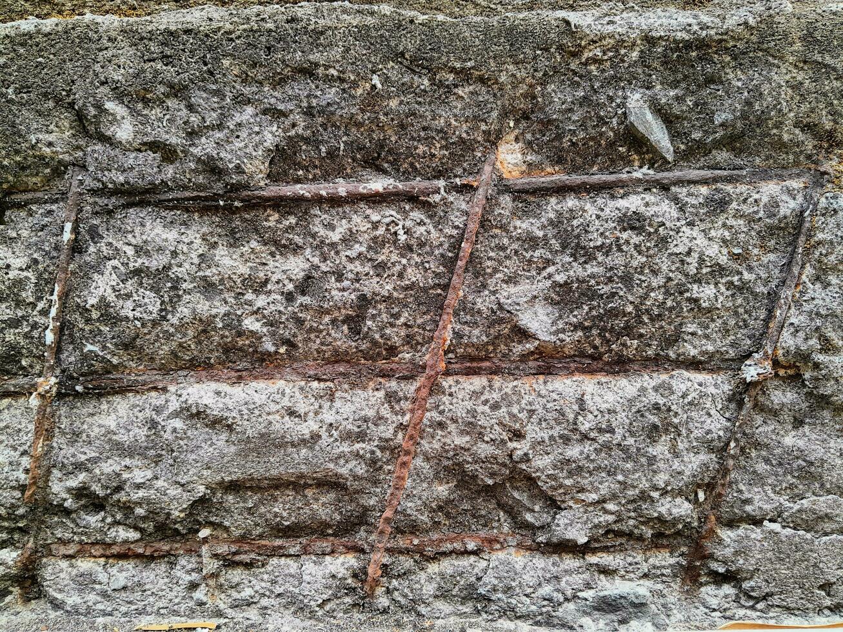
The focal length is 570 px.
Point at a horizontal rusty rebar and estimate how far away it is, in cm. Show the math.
Location: (345, 547)
Edges: (46, 547), (684, 543)
Apparent span = √((684 - 46)² + (547 - 543)²) = 638 px
Real span ≈ 49.2 cm
Depth = focal length · real span / apparent span = 570 · 49.2 / 638 = 44.0 cm
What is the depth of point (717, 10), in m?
0.407
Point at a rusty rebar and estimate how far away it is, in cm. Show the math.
Location: (754, 385)
Edges: (686, 584), (821, 173)
Apparent span = √((821 - 686)² + (584 - 173)²) = 433 px
Real span ≈ 32.2 cm
Depth = focal length · real span / apparent span = 570 · 32.2 / 433 = 42.4 cm
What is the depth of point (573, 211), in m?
0.418
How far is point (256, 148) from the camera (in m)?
0.406
